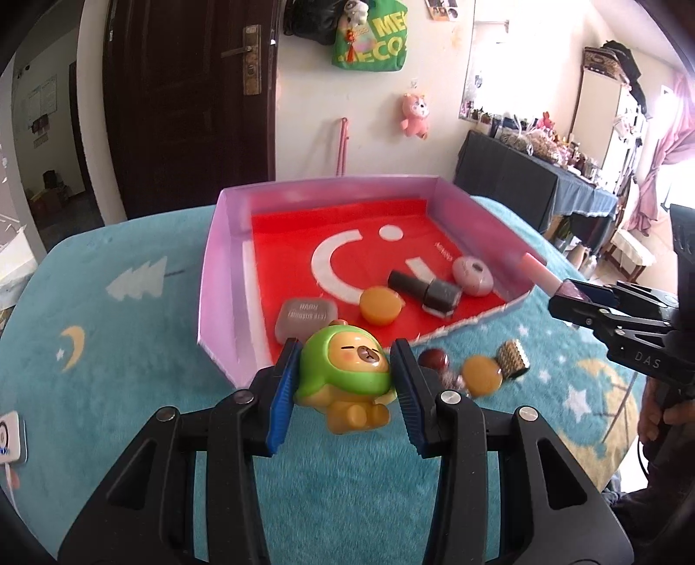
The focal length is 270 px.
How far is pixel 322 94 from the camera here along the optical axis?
99.1cm

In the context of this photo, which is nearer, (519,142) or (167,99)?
(167,99)

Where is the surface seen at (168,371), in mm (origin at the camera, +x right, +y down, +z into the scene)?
(-145, 77, 176)

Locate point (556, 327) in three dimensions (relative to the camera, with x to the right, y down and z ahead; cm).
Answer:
(25.0, 5.9, 24.0)

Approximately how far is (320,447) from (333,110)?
126.2 cm

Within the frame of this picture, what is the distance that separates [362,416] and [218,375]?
0.476 ft

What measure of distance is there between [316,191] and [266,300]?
15.4cm

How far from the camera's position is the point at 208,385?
0.174 m

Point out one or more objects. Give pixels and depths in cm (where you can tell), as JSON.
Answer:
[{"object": "purple tray", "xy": [221, 270]}, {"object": "grey compact", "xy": [306, 314], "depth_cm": 20.7}, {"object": "green hood", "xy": [345, 373], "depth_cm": 9.0}]

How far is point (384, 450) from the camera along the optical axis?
152mm

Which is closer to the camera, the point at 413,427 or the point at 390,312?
the point at 413,427

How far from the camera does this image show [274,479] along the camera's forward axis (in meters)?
0.130

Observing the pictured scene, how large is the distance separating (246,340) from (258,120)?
2.689 ft

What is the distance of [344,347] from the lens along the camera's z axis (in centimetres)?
9.7

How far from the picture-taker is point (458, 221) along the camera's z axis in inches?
13.54

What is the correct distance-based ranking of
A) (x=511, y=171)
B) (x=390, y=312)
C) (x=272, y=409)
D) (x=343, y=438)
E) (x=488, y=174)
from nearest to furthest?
(x=272, y=409)
(x=343, y=438)
(x=390, y=312)
(x=511, y=171)
(x=488, y=174)

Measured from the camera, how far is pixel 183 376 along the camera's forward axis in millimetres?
176

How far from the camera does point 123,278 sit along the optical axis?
0.811 ft
